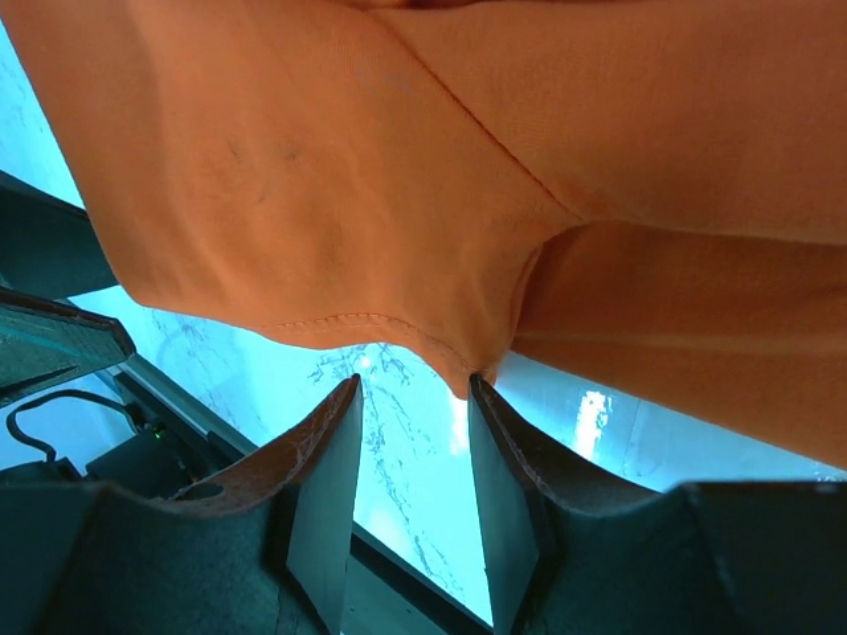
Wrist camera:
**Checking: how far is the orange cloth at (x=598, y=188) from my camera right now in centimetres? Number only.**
9.3

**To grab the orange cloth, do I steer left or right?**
right

